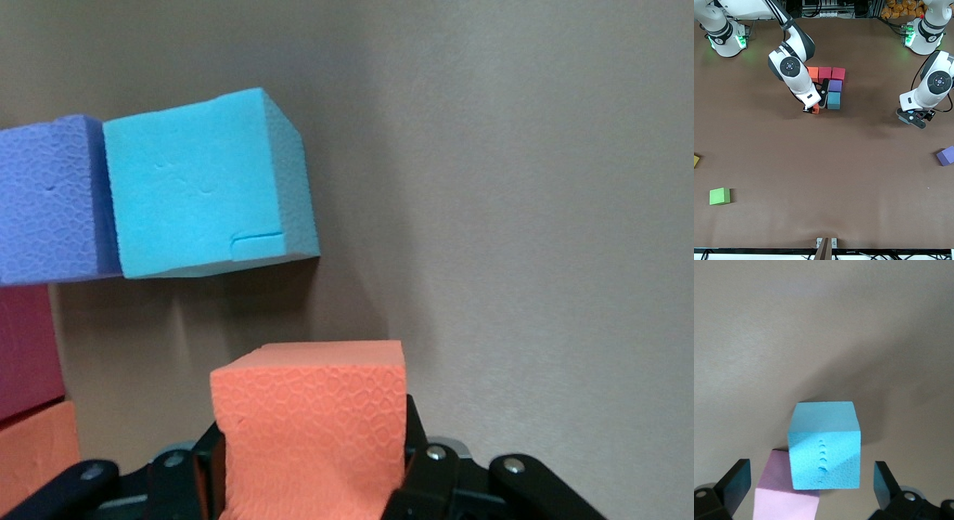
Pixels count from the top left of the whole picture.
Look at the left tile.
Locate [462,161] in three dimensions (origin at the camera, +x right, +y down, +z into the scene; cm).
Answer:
(5.2, -4.7, 19.4)

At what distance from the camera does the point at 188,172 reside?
0.148 m

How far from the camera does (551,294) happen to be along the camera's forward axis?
188 mm

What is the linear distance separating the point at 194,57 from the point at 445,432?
22.0 cm

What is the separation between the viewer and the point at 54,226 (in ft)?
0.498

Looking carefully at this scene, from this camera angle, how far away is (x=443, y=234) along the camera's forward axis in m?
0.194

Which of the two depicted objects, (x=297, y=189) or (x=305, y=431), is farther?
(x=297, y=189)

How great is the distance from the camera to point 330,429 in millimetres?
122

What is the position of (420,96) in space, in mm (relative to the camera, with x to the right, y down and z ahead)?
(33, -78, 197)

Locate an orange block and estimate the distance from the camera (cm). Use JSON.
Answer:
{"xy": [309, 423], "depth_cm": 12.3}

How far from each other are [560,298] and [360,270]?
0.298 ft

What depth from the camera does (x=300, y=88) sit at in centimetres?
20.3

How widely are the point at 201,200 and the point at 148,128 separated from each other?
3.3cm

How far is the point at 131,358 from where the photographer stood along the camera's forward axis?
21.1 centimetres

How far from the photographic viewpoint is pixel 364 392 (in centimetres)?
12.1

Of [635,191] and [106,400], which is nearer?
[635,191]

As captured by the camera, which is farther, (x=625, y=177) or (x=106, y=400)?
(x=106, y=400)

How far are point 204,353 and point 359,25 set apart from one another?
17.7 cm
